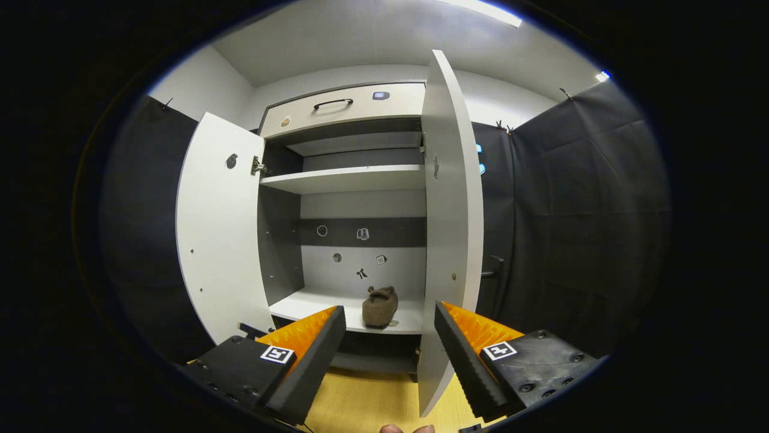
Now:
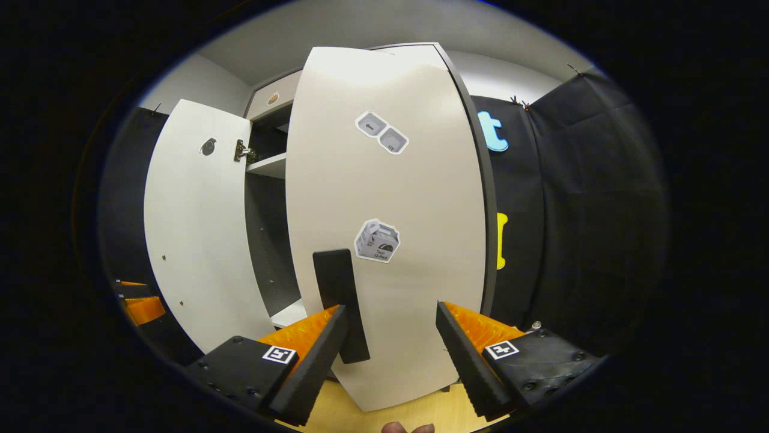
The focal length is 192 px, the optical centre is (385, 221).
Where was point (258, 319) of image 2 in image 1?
[259, 308]
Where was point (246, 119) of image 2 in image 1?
[261, 137]
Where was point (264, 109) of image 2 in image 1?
[277, 131]
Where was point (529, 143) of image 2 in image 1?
[506, 167]
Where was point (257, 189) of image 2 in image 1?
[265, 198]
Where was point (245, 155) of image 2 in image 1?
[259, 170]
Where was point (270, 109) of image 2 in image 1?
[283, 132]
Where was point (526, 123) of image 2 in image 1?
[507, 148]
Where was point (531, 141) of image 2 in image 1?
[509, 165]
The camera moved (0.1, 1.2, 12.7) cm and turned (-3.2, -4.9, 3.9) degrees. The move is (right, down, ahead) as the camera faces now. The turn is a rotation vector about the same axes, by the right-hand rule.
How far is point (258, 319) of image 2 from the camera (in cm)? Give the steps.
Same point in image 1: (259, 308)
Lens distortion: too large to triangulate
Estimated depth ≈ 33.5 cm
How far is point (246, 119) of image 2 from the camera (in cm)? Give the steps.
Same point in image 1: (261, 137)
Lens distortion: too large to triangulate
Estimated depth ≈ 32.7 cm
